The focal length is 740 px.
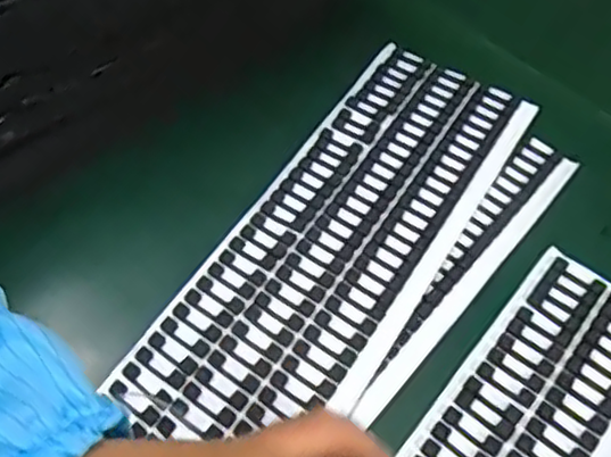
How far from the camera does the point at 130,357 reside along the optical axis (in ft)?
0.85

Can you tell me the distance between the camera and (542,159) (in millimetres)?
330

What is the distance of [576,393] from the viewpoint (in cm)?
27.5

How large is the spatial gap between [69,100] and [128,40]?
0.03 metres

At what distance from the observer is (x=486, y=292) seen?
0.967 feet

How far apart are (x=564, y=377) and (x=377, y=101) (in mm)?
134

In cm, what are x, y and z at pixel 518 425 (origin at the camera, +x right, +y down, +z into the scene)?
(6.7, 6.3, 26.7)

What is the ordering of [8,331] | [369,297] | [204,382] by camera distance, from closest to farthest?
[8,331] < [204,382] < [369,297]

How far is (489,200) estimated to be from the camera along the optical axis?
12.42 inches

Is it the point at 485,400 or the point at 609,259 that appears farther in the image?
the point at 609,259

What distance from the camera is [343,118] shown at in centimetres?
33.1

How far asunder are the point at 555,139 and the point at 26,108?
221mm

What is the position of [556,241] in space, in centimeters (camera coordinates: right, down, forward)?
(9.5, 0.4, 30.8)

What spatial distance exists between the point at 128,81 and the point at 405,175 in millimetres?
120

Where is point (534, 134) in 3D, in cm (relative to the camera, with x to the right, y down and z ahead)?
(9.6, -4.1, 33.6)

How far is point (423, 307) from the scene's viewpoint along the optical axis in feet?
0.94

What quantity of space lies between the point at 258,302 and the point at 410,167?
0.09 m

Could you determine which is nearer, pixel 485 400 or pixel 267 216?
pixel 485 400

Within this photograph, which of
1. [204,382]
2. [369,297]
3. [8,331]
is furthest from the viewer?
[369,297]

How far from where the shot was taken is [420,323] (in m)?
0.28

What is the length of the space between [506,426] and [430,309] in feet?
0.15

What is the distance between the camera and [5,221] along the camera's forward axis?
11.88 inches
